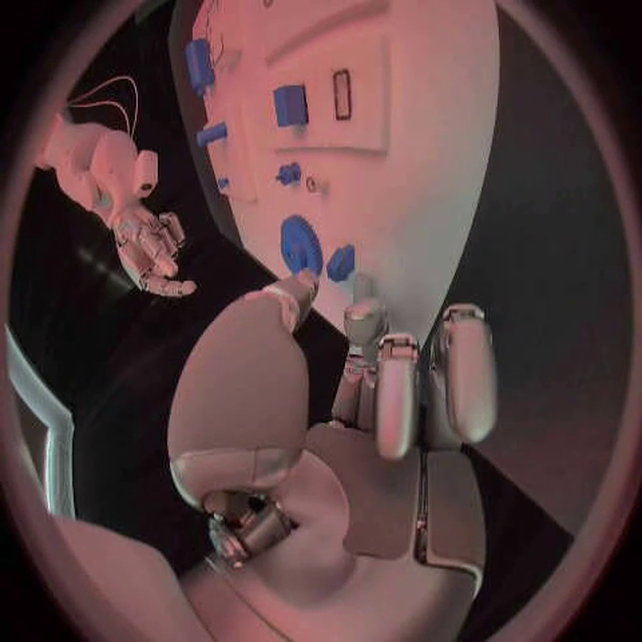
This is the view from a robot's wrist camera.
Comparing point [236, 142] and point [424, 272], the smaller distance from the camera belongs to point [424, 272].
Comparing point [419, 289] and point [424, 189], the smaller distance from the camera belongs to point [424, 189].
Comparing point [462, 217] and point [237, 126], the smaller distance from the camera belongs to point [462, 217].
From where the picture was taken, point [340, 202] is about 5.0 inches away.
